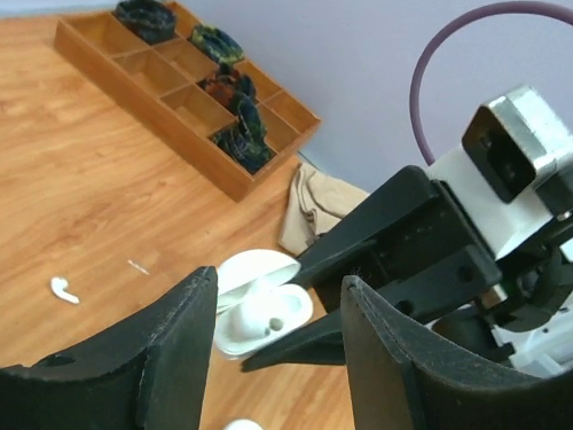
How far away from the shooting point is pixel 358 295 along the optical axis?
0.119 m

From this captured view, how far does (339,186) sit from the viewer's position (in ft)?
2.361

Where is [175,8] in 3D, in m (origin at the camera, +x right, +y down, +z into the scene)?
(-0.197, -0.367, 0.795)

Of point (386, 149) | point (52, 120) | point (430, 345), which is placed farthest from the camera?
point (386, 149)

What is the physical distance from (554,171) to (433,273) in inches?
2.65

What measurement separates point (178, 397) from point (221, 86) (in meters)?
0.605

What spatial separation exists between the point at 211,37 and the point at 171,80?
141mm

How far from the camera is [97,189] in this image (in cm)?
51.9

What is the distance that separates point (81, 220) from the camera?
0.482 meters

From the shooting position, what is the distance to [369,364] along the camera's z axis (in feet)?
0.318

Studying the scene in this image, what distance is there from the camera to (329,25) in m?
0.759

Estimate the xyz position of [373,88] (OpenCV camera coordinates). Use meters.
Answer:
(0.147, -0.214, 0.768)

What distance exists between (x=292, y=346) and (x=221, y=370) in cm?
27.5

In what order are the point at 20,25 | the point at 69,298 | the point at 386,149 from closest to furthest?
1. the point at 69,298
2. the point at 20,25
3. the point at 386,149

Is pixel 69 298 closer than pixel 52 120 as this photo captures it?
Yes

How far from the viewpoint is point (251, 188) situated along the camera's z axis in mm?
619

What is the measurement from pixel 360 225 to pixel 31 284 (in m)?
0.337

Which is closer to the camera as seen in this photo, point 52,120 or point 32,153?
point 32,153

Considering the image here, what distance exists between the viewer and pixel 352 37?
75.0 centimetres

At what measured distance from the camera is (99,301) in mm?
434

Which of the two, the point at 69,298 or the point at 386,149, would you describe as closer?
the point at 69,298

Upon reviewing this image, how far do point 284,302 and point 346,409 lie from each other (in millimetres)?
355

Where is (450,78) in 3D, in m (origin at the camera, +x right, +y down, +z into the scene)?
(0.257, -0.213, 0.706)
